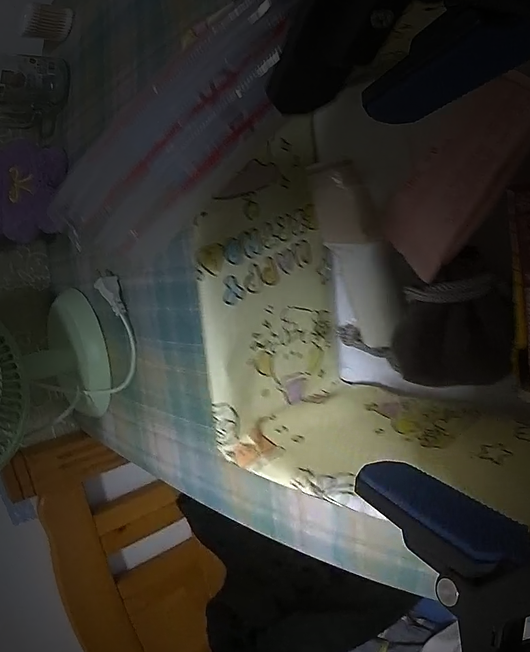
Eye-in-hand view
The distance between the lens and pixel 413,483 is 99mm.
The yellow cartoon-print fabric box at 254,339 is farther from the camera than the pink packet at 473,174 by 51mm.
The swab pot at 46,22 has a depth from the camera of 406mm.
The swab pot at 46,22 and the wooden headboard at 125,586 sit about 933mm from each other.
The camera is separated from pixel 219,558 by 774mm.
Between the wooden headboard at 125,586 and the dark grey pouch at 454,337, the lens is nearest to the dark grey pouch.
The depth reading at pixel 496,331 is 147mm.
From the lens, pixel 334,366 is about 227mm away.
